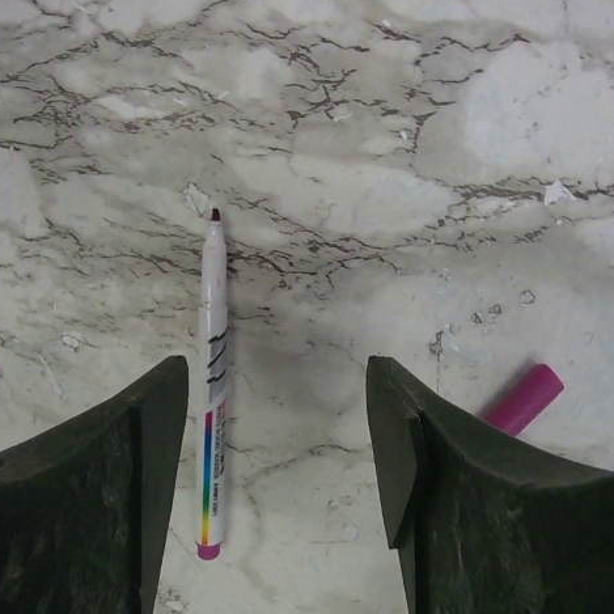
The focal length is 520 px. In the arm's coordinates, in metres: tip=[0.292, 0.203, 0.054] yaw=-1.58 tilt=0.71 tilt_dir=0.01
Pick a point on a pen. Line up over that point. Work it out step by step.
Pen: pixel (212, 293)
Spot straight below the gripper: (281, 334)
Gap right in the picture ≈ -0.022 m
Gap up in the picture ≈ 0.017 m
Picture right, in the arm's axes = (cos(yaw), sin(yaw)) = (cos(-1.58), sin(-1.58)) = (-0.009, -1.000)
Picture up, in the arm's axes = (-sin(yaw), cos(yaw)) = (1.000, -0.009)
Move = gap right × picture right + gap up × picture up = -0.022 × (-0.009, -1.000) + 0.017 × (1.000, -0.009) = (0.017, 0.022) m
New position = tip + move = (0.292, 0.203) + (0.017, 0.022) = (0.309, 0.225) m
Length of the move = √(0.017² + 0.022²) = 0.028 m
Already lined up (within 0.02 m)? 0.028 ≥ 0.02, so no
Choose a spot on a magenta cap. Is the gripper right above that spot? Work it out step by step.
Magenta cap: pixel (538, 388)
Spot straight below the gripper: (281, 334)
Gap right in the picture ≈ 0.091 m
Gap up in the picture ≈ -0.018 m
Picture right, in the arm's axes = (cos(yaw), sin(yaw)) = (cos(-1.58), sin(-1.58)) = (-0.009, -1.000)
Picture up, in the arm's axes = (-sin(yaw), cos(yaw)) = (1.000, -0.009)
Move = gap right × picture right + gap up × picture up = 0.091 × (-0.009, -1.000) + (-0.018) × (1.000, -0.009) = (-0.019, -0.091) m
New position = tip + move = (0.292, 0.203) + (-0.019, -0.091) = (0.273, 0.112) m
Length of the move = √((-0.019)² + (-0.091)²) = 0.093 m
Lined up (within 0.02 m)? 0.093 ≥ 0.02, so no
